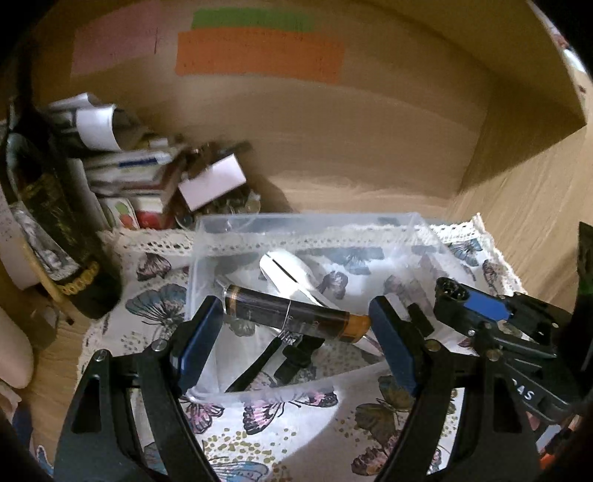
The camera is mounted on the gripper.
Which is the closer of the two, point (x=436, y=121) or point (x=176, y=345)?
point (x=176, y=345)
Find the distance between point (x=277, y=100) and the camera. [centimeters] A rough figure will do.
25
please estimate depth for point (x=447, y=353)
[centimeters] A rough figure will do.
6
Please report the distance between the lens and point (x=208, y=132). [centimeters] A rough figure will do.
26
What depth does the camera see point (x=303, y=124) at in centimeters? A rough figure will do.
28
